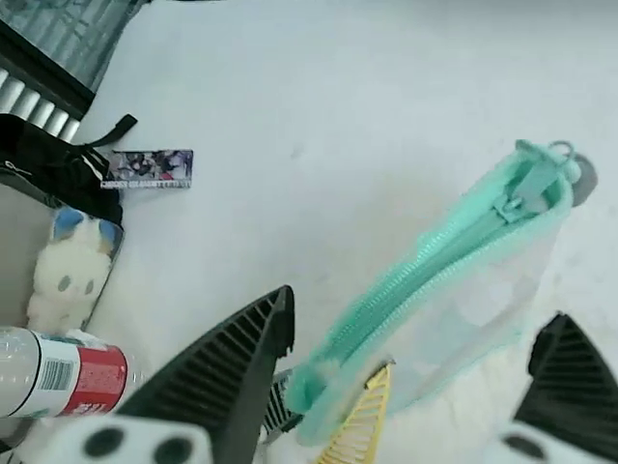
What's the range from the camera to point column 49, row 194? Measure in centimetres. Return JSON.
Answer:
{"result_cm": 42.8}
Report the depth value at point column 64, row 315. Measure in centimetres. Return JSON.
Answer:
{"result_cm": 44.2}
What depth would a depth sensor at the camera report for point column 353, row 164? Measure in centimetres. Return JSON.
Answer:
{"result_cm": 43.1}
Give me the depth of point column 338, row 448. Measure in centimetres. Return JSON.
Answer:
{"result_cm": 19.1}
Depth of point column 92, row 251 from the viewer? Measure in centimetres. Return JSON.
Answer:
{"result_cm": 46.2}
